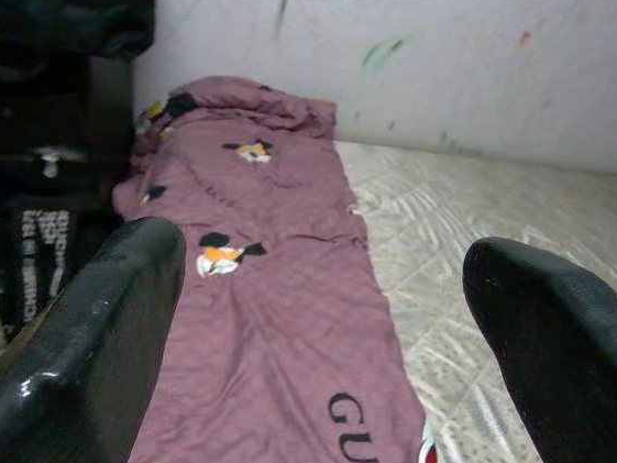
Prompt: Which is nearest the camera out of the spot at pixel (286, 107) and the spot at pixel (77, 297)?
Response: The spot at pixel (77, 297)

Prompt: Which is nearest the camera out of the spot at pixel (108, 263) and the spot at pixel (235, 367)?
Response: The spot at pixel (108, 263)

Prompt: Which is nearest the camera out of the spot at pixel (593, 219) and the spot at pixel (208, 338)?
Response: The spot at pixel (208, 338)

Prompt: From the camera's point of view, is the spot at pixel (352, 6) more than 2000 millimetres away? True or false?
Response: False

